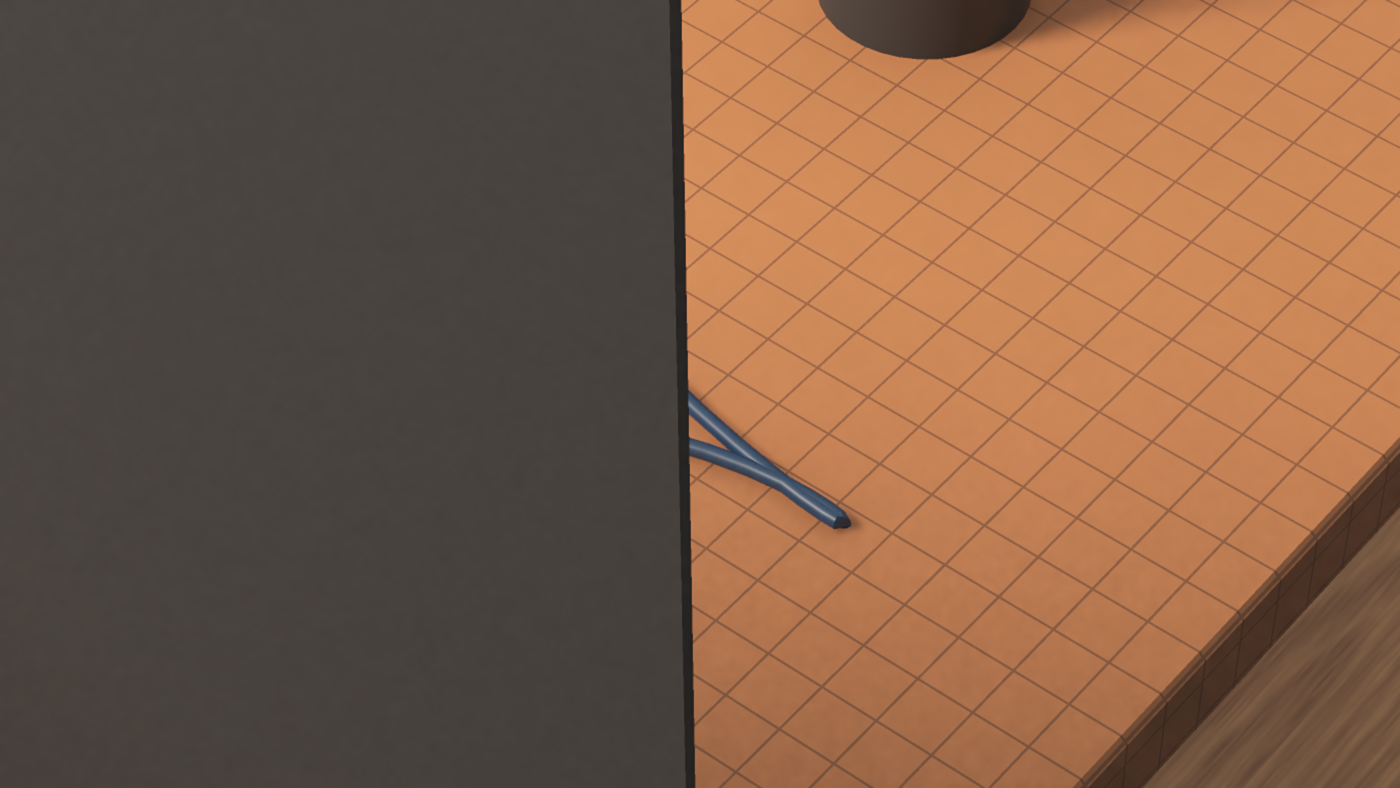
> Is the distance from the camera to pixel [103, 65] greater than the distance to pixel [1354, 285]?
no
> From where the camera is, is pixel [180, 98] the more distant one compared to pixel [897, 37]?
no
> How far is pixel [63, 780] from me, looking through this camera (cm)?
approx. 73.6 cm
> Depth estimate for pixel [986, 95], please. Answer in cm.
approx. 103.6 cm
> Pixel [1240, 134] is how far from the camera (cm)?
approx. 102.5 cm
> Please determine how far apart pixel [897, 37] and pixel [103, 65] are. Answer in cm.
approx. 47.5 cm
